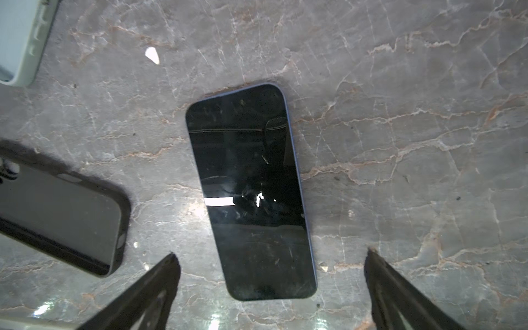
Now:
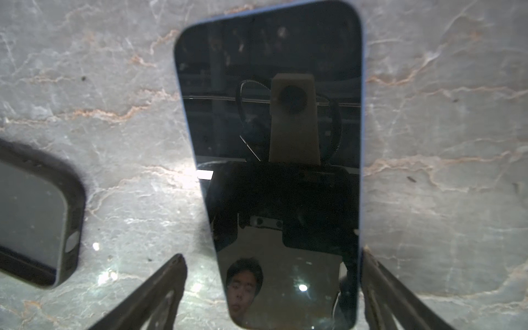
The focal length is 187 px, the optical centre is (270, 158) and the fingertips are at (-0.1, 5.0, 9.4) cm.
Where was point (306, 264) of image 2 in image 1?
[274, 243]
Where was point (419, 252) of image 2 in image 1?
[354, 230]
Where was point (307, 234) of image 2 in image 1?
[273, 221]
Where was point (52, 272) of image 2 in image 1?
[105, 266]
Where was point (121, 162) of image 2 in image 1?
[154, 183]
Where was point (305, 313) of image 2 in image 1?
[280, 283]
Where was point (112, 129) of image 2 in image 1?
[149, 163]
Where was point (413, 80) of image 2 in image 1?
[324, 118]
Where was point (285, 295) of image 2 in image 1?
[264, 270]
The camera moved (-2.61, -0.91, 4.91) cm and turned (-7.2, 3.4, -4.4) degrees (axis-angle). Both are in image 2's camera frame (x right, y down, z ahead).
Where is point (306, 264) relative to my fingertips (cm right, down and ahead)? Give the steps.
In image 1: (274, 243)
Lens distortion: small
With the camera's turn undone = (274, 243) rotated by (7.2, -3.4, 4.4) degrees = (258, 216)
Shift in x = 258 − 306 = -48 px
Pixels from centre = 258 − 270 = -12 px
Depth = (focal length × move right − pixels from centre × move ahead) / shift = (187 × (-2.61) − (-12) × 4.91) / (-48) = (-488.07 − (-58.92)) / (-48) = -429.15 / (-48) = 8.9 cm
Right of the camera ≈ 1.7 cm
Down from the camera ≈ 4.8 cm
Offset = (right, down, depth) − fingertips = (1.7, 4.8, 8.9) − (-0.1, 5.0, 9.4) = (1.8, -0.2, -0.5) cm
Would closing now pinch that exact spot? yes
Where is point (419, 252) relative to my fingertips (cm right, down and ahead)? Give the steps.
In image 1: (354, 230)
Lens distortion: small
With the camera's turn undone = (354, 230) rotated by (7.2, -3.4, 4.4) degrees = (333, 208)
Shift in x = 333 − 419 = -86 px
Pixels from centre = 333 − 270 = 63 px
Depth = (focal length × move right − pixels from centre × move ahead) / shift = (187 × (-2.61) − 63 × 4.91) / (-86) = (-488.07 − 309.33) / (-86) = -797.4 / (-86) = 9.3 cm
Right of the camera ≈ 7.4 cm
Down from the camera ≈ 4.4 cm
Offset = (right, down, depth) − fingertips = (7.4, 4.4, 9.3) − (-0.1, 5.0, 9.4) = (7.5, -0.6, -0.1) cm
Would closing now pinch that exact spot? no
